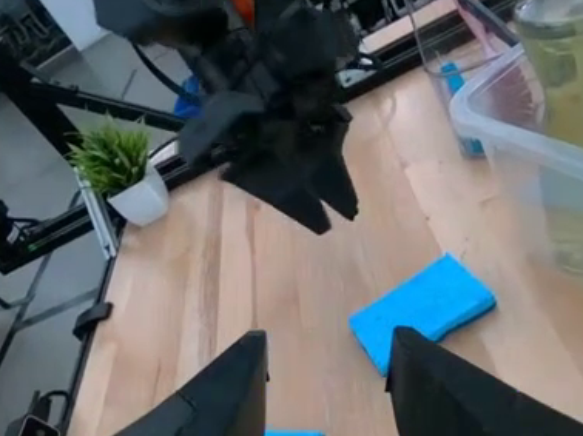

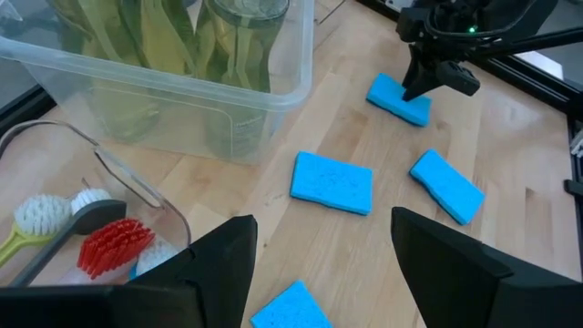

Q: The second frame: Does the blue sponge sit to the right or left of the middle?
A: Right.
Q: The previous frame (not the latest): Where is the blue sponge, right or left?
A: Right.
